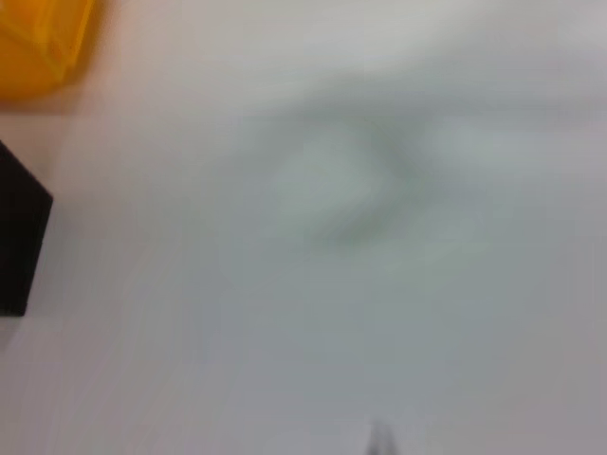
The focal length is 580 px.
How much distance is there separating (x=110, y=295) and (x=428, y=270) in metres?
0.164

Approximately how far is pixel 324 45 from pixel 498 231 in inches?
6.38

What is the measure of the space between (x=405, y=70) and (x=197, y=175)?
14.3cm

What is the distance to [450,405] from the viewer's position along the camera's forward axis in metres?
0.264

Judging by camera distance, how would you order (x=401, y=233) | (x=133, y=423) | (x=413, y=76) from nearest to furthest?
(x=133, y=423) < (x=401, y=233) < (x=413, y=76)

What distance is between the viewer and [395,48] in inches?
14.36

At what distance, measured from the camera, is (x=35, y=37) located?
29.7 centimetres

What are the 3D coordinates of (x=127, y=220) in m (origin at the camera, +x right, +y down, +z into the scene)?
(-0.094, -0.005, 0.320)

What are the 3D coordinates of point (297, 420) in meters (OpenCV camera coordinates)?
(0.000, 0.087, 0.266)

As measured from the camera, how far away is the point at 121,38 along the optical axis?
383mm

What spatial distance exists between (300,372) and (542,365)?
11.2cm

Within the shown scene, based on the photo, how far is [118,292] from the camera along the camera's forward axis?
11.84 inches

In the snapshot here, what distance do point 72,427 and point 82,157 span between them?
0.153 meters

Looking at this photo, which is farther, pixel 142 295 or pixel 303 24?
pixel 303 24

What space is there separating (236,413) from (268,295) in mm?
59

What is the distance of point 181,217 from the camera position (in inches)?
12.53

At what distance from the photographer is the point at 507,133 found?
331mm

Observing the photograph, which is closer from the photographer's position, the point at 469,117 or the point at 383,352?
the point at 383,352

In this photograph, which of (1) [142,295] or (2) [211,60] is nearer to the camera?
(1) [142,295]

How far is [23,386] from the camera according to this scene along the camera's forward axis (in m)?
0.282

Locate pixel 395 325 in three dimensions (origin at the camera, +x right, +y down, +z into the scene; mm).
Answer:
(48, 47, 283)

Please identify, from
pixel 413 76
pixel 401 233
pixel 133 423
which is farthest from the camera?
pixel 413 76

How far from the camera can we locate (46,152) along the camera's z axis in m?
0.345
